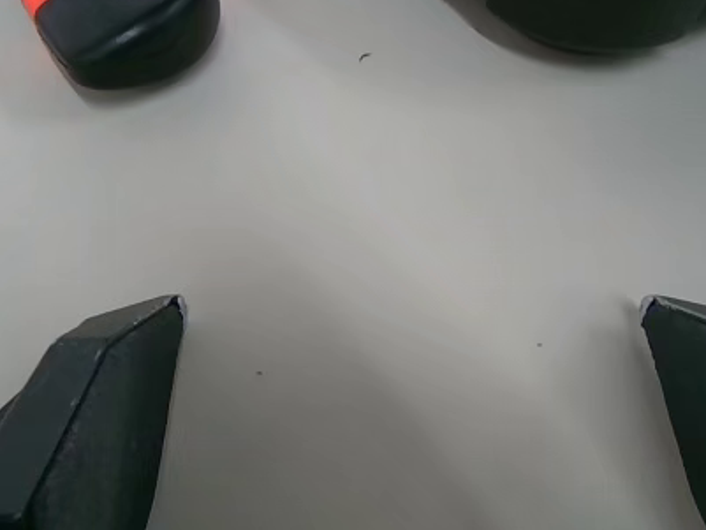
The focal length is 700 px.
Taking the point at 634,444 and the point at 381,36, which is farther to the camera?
the point at 381,36

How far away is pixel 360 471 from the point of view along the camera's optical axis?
0.316ft

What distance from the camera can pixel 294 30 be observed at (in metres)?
0.152

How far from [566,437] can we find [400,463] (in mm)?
24

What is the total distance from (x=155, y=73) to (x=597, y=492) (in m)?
0.109

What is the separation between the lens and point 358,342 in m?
0.107

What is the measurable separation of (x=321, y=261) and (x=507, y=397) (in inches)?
1.47

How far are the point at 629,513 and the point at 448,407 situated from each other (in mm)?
28

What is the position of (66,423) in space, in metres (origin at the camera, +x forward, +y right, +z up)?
(0.065, -0.027, -0.015)

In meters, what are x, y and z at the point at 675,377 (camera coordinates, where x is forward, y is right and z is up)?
(0.089, 0.042, -0.015)

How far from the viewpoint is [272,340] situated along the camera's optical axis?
10.8cm

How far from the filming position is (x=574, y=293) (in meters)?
0.111

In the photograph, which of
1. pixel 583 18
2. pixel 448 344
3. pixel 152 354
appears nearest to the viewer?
pixel 152 354

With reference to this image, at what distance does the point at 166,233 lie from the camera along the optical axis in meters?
0.120

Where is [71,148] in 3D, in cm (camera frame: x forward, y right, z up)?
(13.4, -5.4, 2.2)

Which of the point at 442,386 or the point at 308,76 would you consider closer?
the point at 442,386

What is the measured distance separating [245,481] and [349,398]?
0.062 feet

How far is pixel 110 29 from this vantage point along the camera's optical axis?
5.14 inches

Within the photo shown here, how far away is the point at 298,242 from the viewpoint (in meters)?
0.118

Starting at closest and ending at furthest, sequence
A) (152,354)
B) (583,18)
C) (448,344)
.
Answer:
(152,354) < (448,344) < (583,18)

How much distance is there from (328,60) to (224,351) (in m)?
0.070

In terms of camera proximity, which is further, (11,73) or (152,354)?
(11,73)

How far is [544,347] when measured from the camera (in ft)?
0.348
